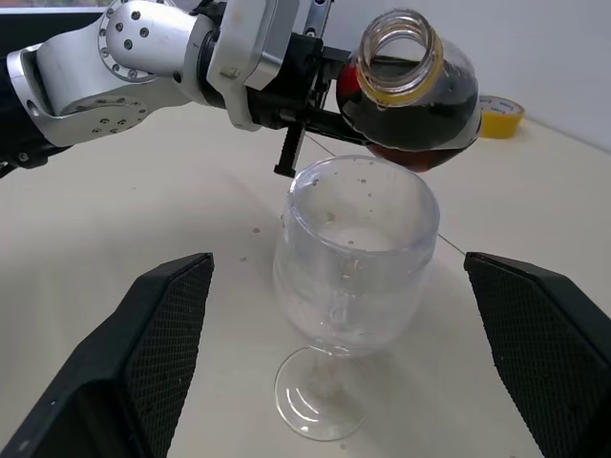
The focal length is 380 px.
From the viewpoint of this photo, the spot at pixel (x=122, y=121) is 25.6 centimeters away.
Relative to the camera, the spot at pixel (x=324, y=387) sits at a depth of 26.1 centimeters.
In this image, the spot at pixel (x=431, y=136) is behind the spot at pixel (x=591, y=386) by roughly 10.5 centimeters.
Measured point to point, the spot at pixel (x=167, y=53) and the spot at pixel (x=591, y=386) are 22.8 centimeters apart.
From where the picture was taken, the spot at pixel (x=167, y=53) is about 20.8 centimeters away.
Between the spot at pixel (x=380, y=120) and the spot at pixel (x=105, y=38), the one that lies farther from the camera is the spot at pixel (x=105, y=38).
Measured in 3D, the distance from the spot at pixel (x=380, y=120) to the spot at pixel (x=105, y=38) is 17.0 centimeters.
The actual distance between the spot at pixel (x=122, y=121) and the spot at pixel (x=431, y=136) is close to 20.5 centimeters.
